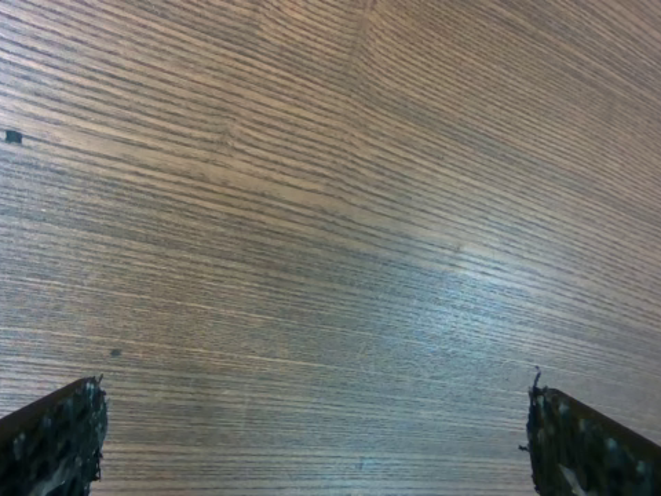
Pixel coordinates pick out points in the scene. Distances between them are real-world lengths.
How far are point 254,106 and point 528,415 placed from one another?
18.7 cm

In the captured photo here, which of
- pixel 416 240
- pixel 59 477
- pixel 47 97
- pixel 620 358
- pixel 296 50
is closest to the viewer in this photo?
pixel 59 477

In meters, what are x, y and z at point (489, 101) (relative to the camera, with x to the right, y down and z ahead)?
(0.066, -0.061, 0.185)

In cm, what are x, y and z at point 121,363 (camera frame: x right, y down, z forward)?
(-6.6, 3.7, 14.0)

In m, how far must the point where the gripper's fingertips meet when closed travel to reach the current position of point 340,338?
0.076

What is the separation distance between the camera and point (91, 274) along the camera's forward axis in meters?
0.134

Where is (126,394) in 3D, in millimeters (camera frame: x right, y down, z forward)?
(-66, 47, 142)

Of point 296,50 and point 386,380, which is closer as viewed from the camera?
point 296,50

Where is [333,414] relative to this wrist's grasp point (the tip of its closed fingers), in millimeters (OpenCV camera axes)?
(4, 30, 78)

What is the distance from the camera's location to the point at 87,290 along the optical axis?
0.440 ft

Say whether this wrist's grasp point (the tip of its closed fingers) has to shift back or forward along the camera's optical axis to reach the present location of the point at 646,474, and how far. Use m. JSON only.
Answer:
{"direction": "back", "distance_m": 0.031}

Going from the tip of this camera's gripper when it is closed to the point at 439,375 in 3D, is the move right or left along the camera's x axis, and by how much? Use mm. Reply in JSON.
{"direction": "right", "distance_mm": 49}

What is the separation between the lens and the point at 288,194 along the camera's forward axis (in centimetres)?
15.6

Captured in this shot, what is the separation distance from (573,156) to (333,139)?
0.122 metres

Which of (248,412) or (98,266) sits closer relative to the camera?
(98,266)

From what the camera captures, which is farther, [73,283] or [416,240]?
[416,240]

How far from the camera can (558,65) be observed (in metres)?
0.198

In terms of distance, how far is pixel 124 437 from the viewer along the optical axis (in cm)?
14.3

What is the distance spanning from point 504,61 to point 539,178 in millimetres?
53

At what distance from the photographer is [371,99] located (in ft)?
0.539

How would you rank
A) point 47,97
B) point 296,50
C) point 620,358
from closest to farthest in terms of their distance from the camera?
1. point 47,97
2. point 296,50
3. point 620,358

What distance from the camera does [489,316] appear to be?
0.198m

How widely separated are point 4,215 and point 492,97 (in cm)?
17.9

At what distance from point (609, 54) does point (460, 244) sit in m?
0.120

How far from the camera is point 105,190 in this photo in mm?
133

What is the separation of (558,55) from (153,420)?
8.64 inches

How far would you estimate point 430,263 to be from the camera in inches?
7.20
